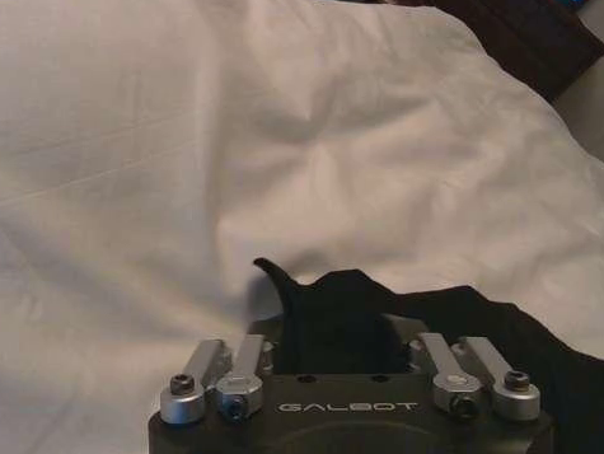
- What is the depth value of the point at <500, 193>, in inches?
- 19.6 inches.
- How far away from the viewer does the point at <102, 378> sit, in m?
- 0.148 meters.
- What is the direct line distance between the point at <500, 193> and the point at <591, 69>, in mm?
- 2979 millimeters.
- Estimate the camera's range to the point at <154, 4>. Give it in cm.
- 25.4 centimeters.
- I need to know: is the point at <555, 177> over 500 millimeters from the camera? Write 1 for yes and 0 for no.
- 1
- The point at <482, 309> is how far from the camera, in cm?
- 29.6 centimeters.
